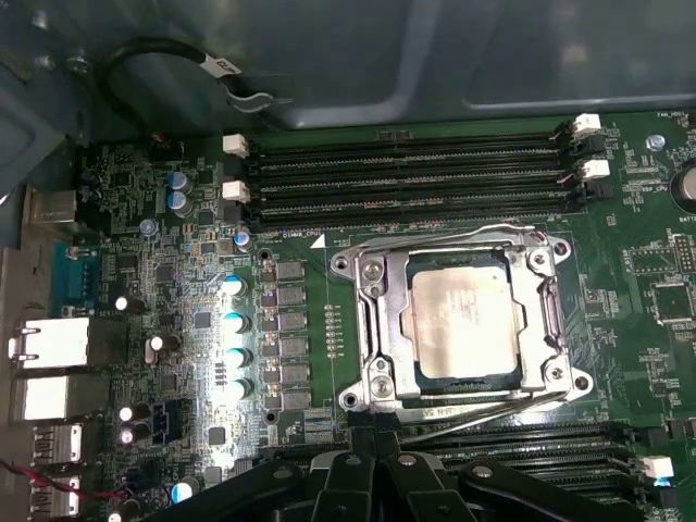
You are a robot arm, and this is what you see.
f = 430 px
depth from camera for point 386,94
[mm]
183 mm
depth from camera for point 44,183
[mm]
169 mm
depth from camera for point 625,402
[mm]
176 mm
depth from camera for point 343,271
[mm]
184 mm
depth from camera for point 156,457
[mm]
171 mm
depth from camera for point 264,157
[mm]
190 mm
